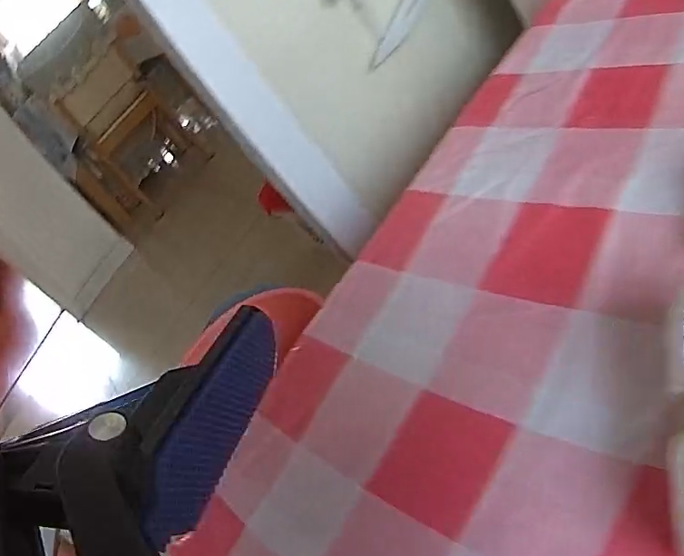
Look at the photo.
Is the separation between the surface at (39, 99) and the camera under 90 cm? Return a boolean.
False
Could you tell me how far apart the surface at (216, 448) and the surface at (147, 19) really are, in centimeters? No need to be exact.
43 cm
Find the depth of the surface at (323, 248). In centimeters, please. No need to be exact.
148 cm
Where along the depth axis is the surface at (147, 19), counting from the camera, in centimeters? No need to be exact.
42 cm
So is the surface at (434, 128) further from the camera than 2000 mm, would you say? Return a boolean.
False
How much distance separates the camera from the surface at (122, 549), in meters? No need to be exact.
0.06 m
